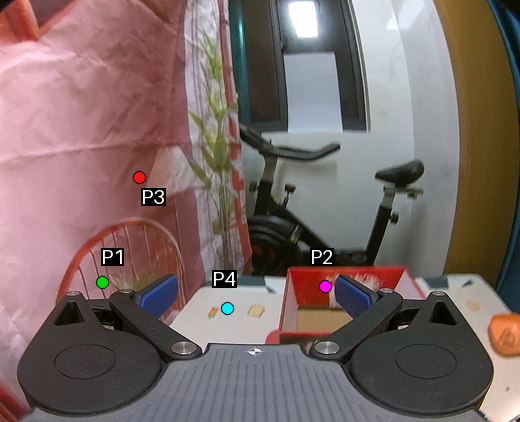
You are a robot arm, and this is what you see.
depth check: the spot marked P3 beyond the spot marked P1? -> Yes
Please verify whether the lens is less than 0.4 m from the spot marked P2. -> No
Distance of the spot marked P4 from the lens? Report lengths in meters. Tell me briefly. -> 0.636 m, roughly.
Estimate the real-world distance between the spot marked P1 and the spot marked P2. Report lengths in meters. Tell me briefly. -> About 0.495 m.
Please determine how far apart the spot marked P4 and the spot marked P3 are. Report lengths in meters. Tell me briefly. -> Roughly 0.414 m in a straight line.
